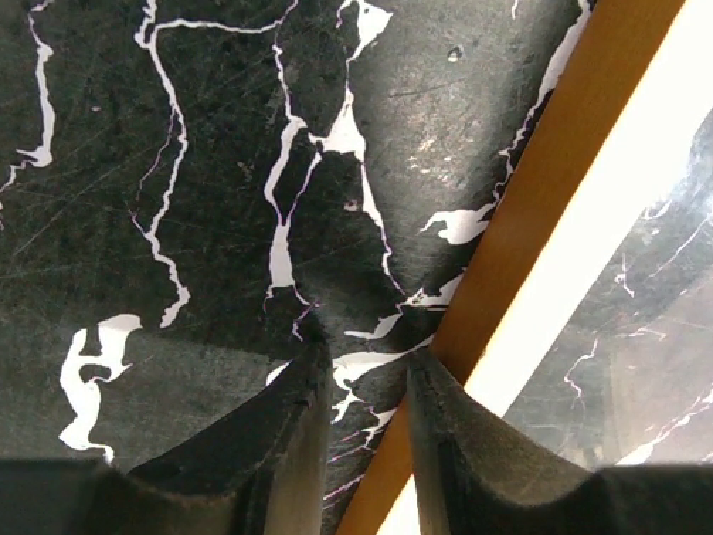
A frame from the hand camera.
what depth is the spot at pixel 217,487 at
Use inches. 2.6 inches.
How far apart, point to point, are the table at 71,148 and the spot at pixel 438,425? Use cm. 7.6 centimetres.
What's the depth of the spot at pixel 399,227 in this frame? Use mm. 126 millimetres.
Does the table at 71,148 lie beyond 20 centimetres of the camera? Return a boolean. False
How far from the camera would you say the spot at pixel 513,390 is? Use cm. 13.5 centimetres.
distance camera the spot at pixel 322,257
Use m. 0.129 metres.
